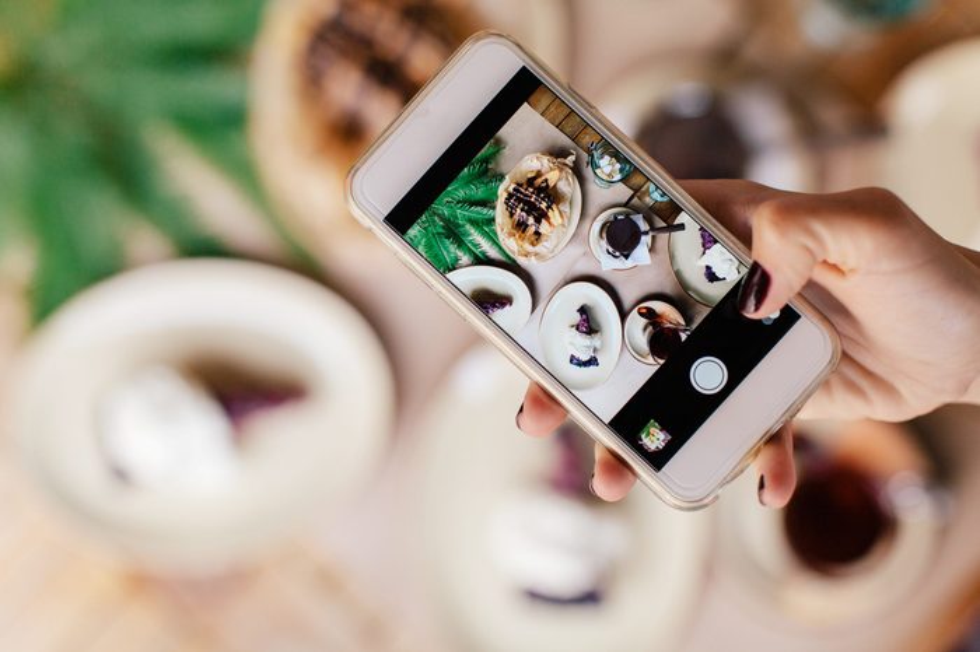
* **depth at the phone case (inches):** 15
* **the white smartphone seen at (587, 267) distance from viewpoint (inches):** 15
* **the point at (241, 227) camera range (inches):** 21
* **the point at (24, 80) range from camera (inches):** 21
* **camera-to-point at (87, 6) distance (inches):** 21
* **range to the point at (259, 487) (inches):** 21
